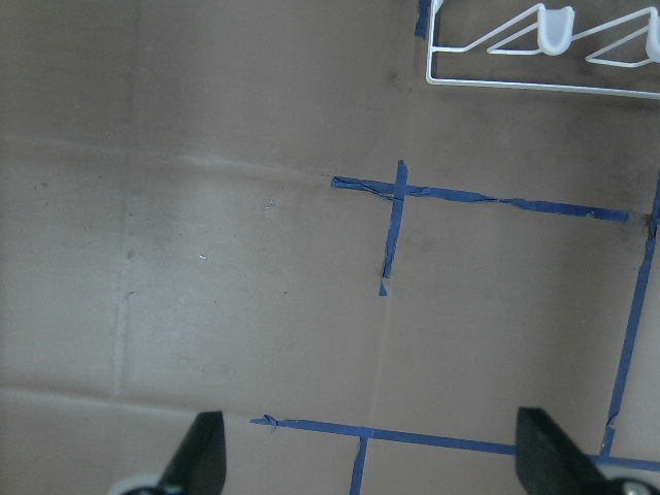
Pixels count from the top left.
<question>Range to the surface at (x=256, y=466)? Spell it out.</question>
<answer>Forty-eight centimetres.</answer>
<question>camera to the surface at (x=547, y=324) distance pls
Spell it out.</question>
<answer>Forty-six centimetres.</answer>
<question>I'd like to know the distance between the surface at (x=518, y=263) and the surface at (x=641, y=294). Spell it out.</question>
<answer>Twelve centimetres.</answer>
